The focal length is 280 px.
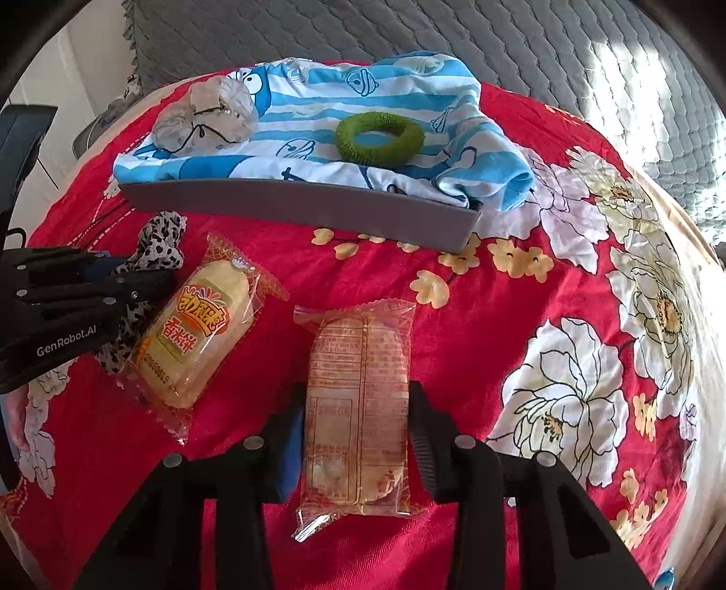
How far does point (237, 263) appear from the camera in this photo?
0.13 meters

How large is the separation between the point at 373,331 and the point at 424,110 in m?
0.25

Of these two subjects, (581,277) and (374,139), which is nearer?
(581,277)

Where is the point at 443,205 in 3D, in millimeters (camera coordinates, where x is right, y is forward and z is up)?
(42, 129, 55)

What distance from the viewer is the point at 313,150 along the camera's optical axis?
0.20 m

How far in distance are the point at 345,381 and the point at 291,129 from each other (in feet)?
0.80

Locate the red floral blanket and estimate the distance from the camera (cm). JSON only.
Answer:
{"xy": [566, 317], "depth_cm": 12.6}

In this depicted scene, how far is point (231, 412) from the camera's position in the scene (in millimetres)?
123

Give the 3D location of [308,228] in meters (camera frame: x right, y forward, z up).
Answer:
(-0.033, 0.170, 0.055)

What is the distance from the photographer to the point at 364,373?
100 mm

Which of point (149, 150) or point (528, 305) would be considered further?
point (149, 150)

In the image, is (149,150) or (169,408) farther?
(149,150)

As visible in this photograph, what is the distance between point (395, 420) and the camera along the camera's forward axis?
9.2 cm

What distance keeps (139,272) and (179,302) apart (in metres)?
0.03

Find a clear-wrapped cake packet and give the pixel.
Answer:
(358, 408)

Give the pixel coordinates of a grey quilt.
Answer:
(453,32)

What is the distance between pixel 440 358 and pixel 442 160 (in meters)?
0.14

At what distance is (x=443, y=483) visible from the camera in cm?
6.2

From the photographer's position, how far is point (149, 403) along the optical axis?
0.11m

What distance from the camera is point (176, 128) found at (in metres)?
0.17
